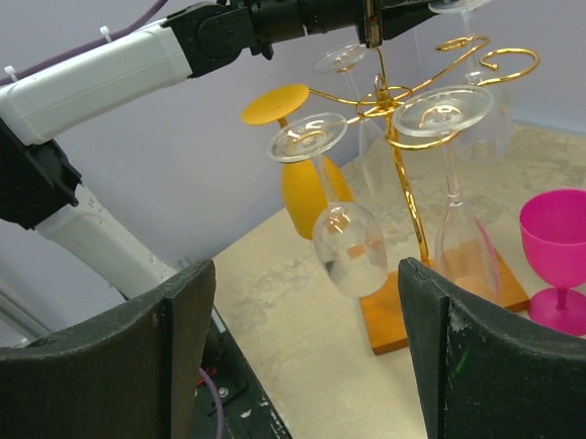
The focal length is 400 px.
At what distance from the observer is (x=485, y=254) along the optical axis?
0.356m

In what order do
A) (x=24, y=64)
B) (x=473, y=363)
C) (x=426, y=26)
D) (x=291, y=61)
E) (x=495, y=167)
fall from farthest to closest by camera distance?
(x=426, y=26)
(x=291, y=61)
(x=495, y=167)
(x=24, y=64)
(x=473, y=363)

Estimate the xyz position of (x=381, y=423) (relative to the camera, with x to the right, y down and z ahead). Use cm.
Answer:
(10.6, 24.5, 46.8)

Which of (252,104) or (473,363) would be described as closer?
(473,363)

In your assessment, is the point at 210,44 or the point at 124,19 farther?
the point at 124,19

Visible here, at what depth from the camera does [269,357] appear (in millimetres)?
609

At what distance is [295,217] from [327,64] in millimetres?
180

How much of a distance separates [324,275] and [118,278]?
1.088 ft

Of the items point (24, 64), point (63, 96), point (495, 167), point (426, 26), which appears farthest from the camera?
point (426, 26)

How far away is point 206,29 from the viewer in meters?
0.395

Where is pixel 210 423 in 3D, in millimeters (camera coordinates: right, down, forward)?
(-116, 284, 552)

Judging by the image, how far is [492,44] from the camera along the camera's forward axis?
0.808 m

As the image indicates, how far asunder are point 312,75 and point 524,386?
0.871 m

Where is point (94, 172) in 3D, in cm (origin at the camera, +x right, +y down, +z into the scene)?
(-36.3, -8.6, 74.0)

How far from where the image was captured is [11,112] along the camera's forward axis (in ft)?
1.260

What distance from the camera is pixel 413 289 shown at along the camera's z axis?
0.126 meters

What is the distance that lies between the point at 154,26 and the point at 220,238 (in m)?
0.570

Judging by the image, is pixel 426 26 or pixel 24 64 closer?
pixel 24 64

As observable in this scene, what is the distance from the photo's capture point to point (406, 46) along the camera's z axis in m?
0.951

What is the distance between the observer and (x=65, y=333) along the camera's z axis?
0.272 ft

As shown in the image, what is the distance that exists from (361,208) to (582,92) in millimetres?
588

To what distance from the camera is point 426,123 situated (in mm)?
276

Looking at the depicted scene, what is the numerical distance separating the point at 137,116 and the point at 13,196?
36.3 cm
